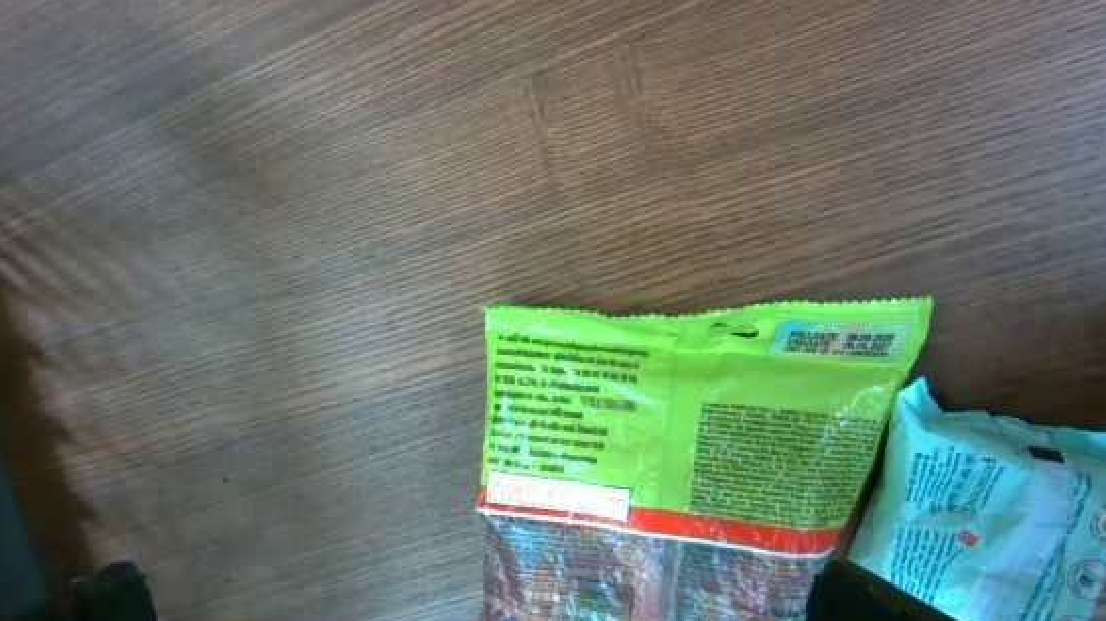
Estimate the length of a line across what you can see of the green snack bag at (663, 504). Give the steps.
True size ≈ 12.1 cm
Edge pixels: (482, 491), (844, 518)
Size in the image = √((844 − 482)² + (518 − 491)²) = 363 px
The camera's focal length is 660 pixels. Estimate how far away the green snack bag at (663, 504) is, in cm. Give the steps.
Distance from the camera = focal length × true size / size in the image = 660 × 12.1 / 363 = 22.0 cm
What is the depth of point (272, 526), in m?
0.28
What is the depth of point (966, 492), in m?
0.21
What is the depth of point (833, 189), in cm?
23.1
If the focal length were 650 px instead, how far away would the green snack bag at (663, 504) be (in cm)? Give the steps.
Distance from the camera = focal length × true size / size in the image = 650 × 12.1 / 363 = 21.7 cm
